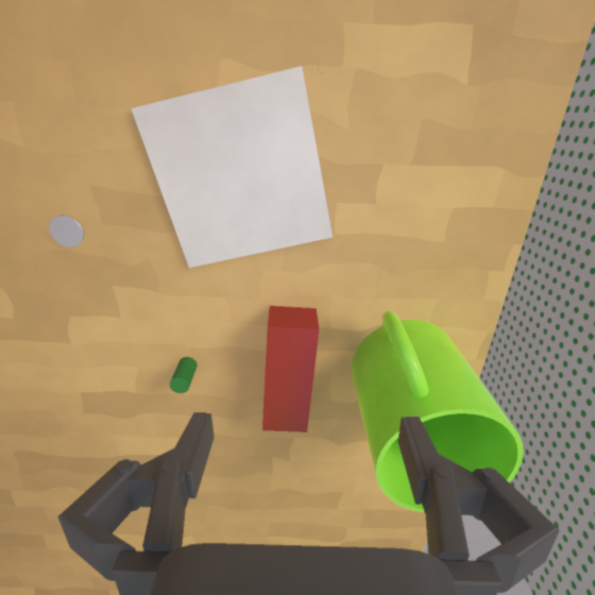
Measured from the camera, the coin at (67, 231) is 26.5 centimetres away.
As the crow flies, the cap at (183, 375) to the spot at (469, 304) is 22.9 centimetres.
Relative to the camera, the cap at (183, 375) sits at a depth of 29.2 centimetres.
Comparing the block at (289, 368) and the spot at (578, 142), the smaller distance from the camera belongs to the block at (289, 368).
